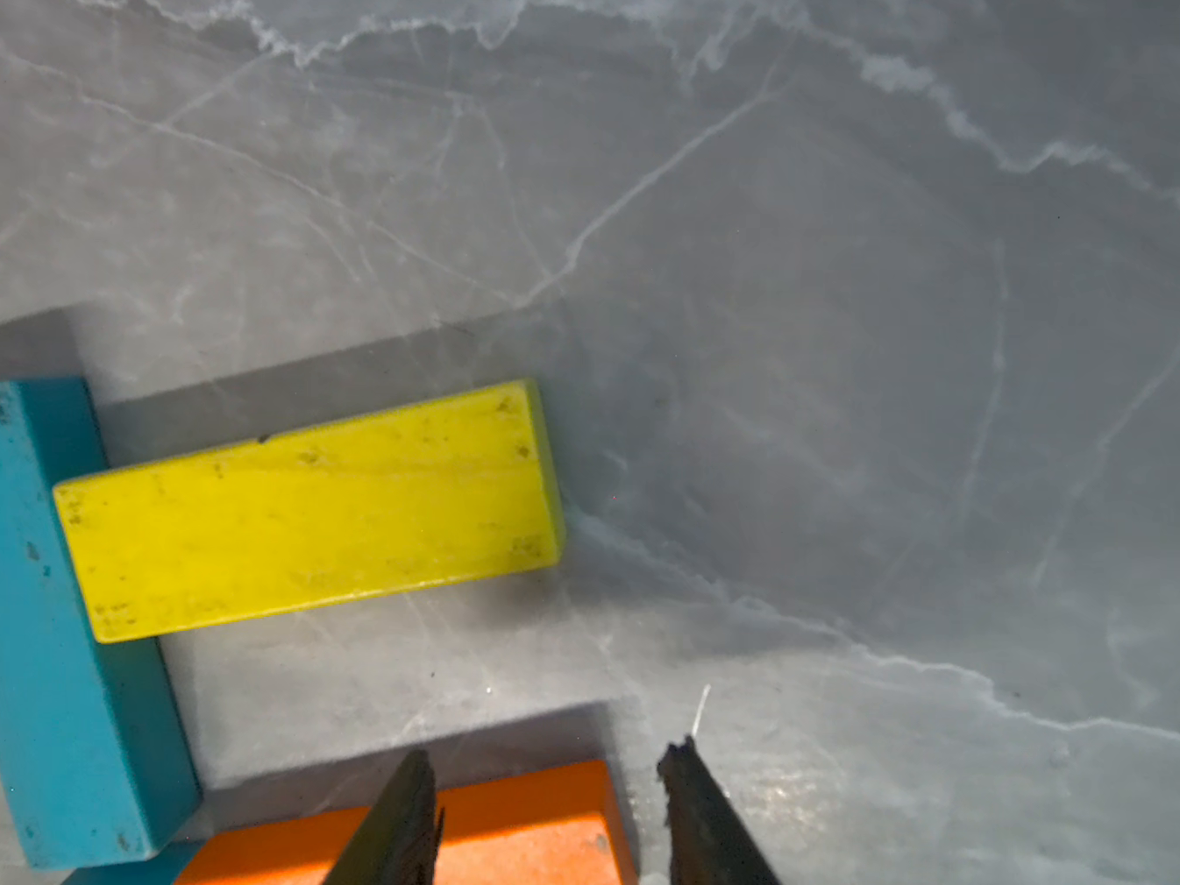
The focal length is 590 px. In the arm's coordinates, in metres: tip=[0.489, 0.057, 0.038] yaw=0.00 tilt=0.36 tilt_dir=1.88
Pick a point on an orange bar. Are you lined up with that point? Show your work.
Orange bar: pixel (521, 863)
Where the gripper would land: (569, 702)
Offset right in the image: about -0.008 m
Offset up in the image: about -0.024 m
Image right, in the arm's axes = (cos(yaw), sin(yaw)) = (cos(0.00), sin(0.00)) = (1.000, 0.000)
Image up, in the arm's axes = (-sin(yaw), cos(yaw)) = (0.000, 1.000)
Move = offset right * image right + offset up * image up = -0.008 * (1.000, 0.000) + (-0.024) * (0.000, 1.000) = (-0.008, -0.024) m
Target = tip + move = (0.489, 0.057) + (-0.008, -0.024) = (0.481, 0.033) m
Length of the move = sqrt((-0.008)^2 + (-0.024)^2) = 0.025 m
Lined up (within 0.02 m)? 0.025 >= 0.02, so no
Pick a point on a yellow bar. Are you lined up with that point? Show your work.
Yellow bar: pixel (312, 506)
Where the gripper would land: (569, 702)
Offset right in the image: about -0.044 m
Offset up in the image: about 0.039 m
Image right, in the arm's axes = (cos(yaw), sin(yaw)) = (cos(0.00), sin(0.00)) = (1.000, 0.000)
Image up, in the arm's axes = (-sin(yaw), cos(yaw)) = (0.000, 1.000)
Move = offset right * image right + offset up * image up = -0.044 * (1.000, 0.000) + 0.039 * (0.000, 1.000) = (-0.044, 0.039) m
Target = tip + move = (0.489, 0.057) + (-0.044, 0.039) = (0.445, 0.096) m
Length of the move = sqrt((-0.044)^2 + 0.039^2) = 0.059 m
Lined up (within 0.02 m)? 0.059 >= 0.02, so no
